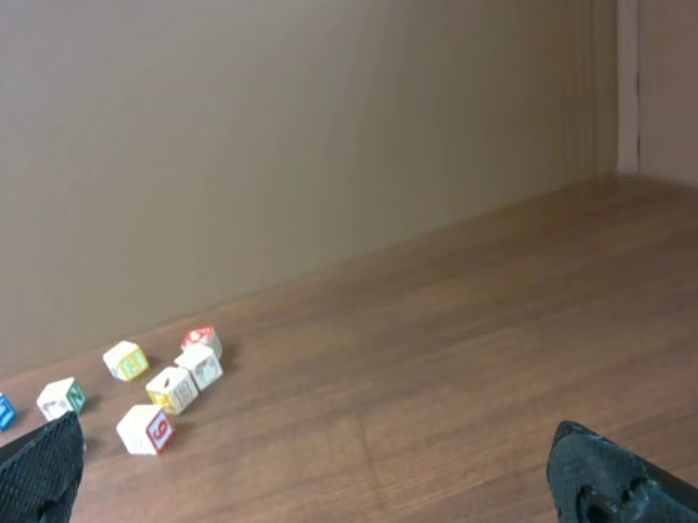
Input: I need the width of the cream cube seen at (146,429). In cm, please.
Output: 4.6 centimeters
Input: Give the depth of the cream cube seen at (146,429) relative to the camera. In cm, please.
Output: 39.7 centimeters
